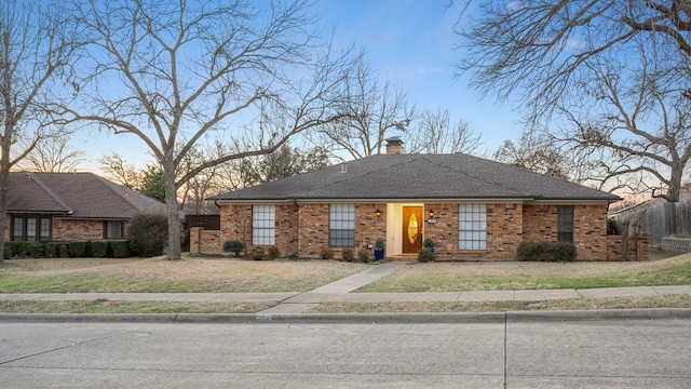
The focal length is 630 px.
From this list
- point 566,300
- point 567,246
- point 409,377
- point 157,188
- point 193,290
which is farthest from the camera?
point 157,188

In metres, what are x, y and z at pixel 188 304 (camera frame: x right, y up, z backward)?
(-3.20, -2.23, -12.82)

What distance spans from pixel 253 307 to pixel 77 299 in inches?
182

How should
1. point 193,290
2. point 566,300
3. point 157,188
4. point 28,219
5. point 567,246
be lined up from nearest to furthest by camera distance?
1. point 566,300
2. point 193,290
3. point 567,246
4. point 28,219
5. point 157,188

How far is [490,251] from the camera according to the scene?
2350 cm

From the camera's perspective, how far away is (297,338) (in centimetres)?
933

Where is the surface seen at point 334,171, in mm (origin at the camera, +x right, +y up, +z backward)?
(-539, 1104, -29922)

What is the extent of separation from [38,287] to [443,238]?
45.6 feet

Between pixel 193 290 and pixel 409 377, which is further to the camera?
pixel 193 290

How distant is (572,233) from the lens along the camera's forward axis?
2383 centimetres

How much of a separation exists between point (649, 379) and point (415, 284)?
866 cm

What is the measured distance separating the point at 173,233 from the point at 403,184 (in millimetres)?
9249

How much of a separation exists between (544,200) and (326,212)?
8.43 m

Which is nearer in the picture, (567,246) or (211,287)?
(211,287)

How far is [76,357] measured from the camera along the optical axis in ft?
27.2

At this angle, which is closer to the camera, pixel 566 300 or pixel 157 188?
pixel 566 300

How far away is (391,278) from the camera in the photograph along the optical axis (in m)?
17.2

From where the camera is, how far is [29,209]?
106ft

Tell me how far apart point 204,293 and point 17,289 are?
549 centimetres

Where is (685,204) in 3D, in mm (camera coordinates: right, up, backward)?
(15710, -475, -29109)

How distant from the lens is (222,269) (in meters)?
20.0

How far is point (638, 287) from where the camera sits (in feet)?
40.4

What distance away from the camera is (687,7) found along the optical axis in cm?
1118
